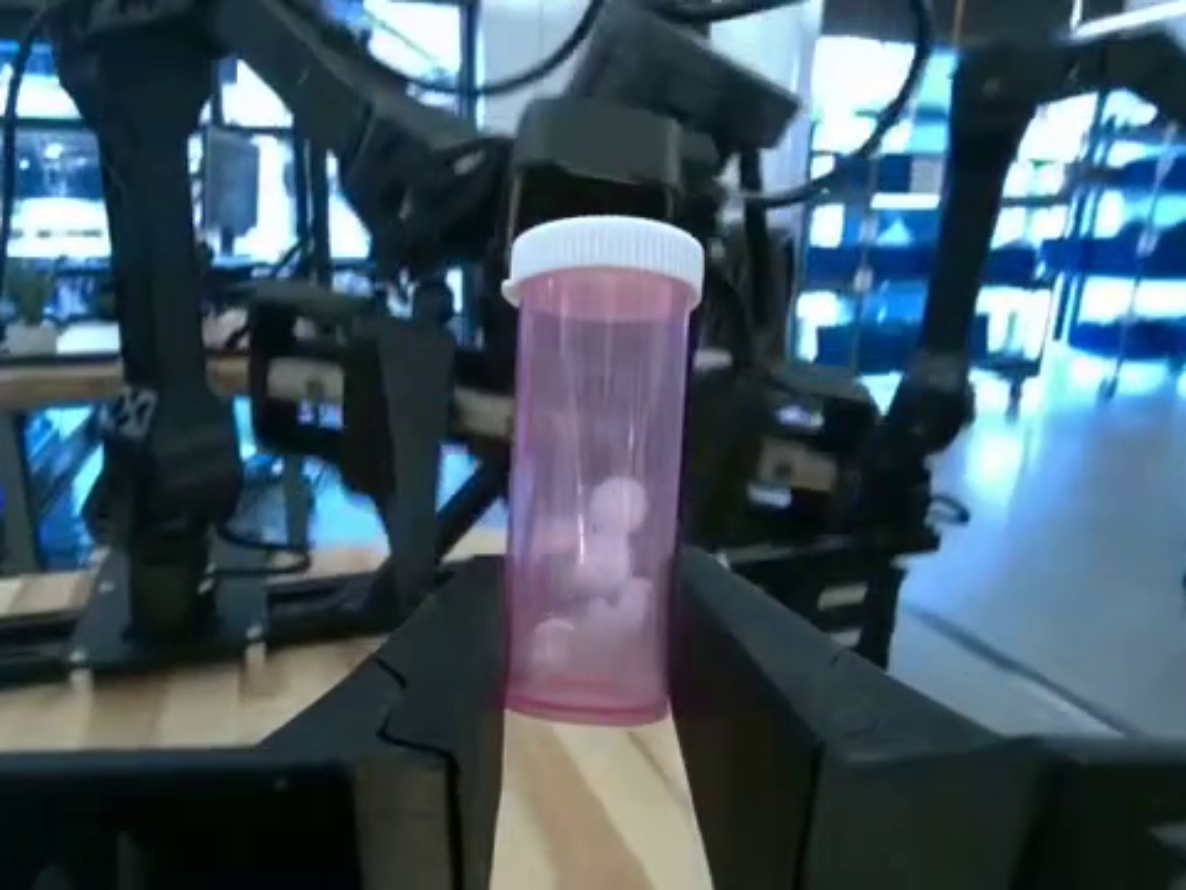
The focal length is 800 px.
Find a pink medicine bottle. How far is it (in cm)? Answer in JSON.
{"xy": [596, 517], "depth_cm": 9.9}
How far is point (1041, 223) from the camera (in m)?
4.927
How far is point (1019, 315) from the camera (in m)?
5.042
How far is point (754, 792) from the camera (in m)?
0.072
